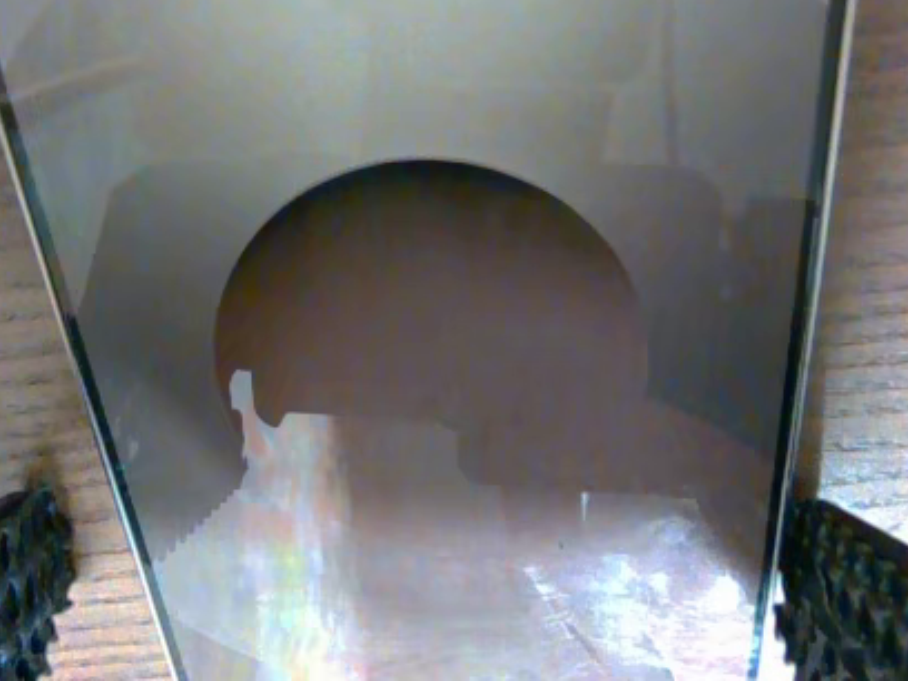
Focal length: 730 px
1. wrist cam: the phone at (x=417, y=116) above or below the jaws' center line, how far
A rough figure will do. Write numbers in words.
up: fifty-five millimetres
